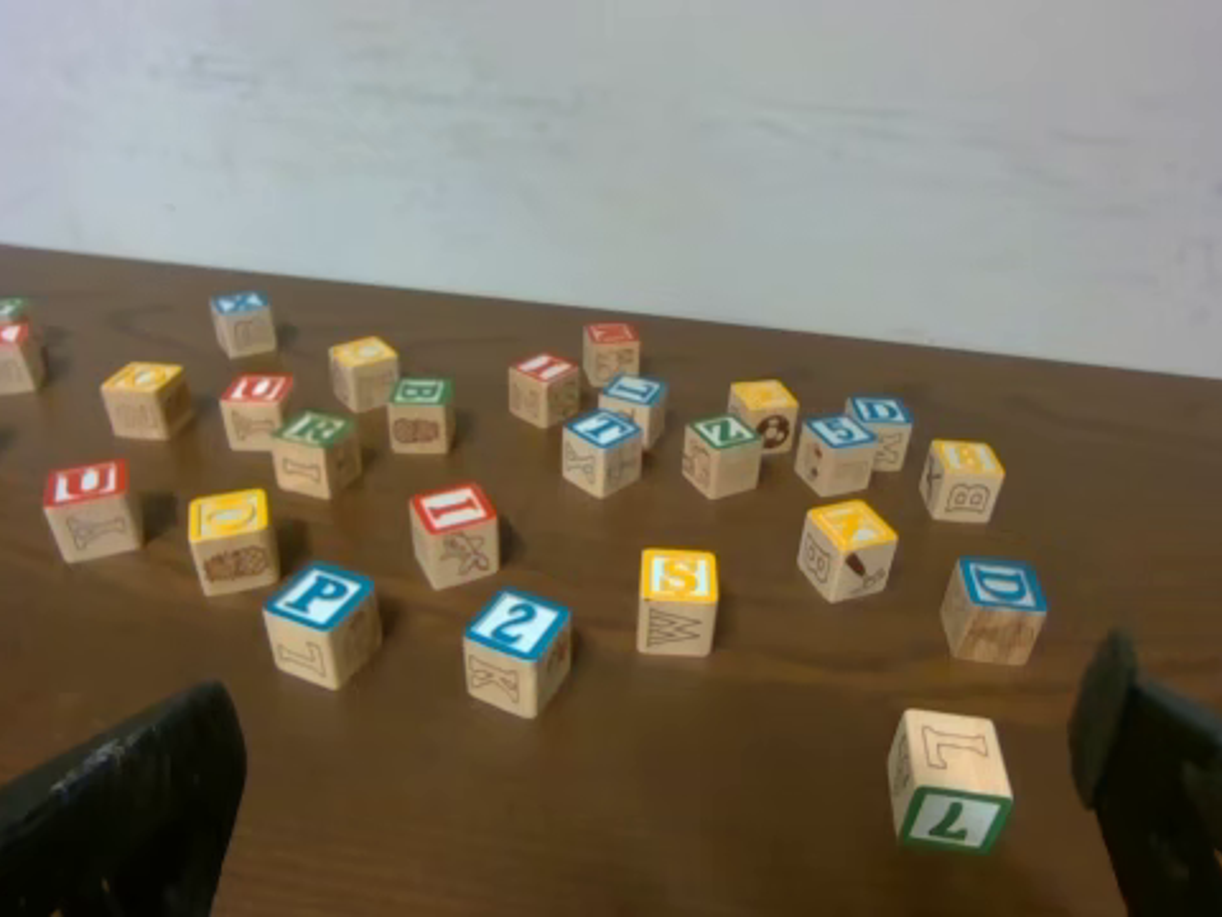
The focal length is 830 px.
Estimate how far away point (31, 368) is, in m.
0.47
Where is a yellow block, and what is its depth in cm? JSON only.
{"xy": [227, 513], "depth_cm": 34.0}
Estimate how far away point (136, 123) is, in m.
0.60
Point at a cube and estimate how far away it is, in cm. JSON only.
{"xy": [945, 762], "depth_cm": 25.9}
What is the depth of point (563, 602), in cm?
35.3
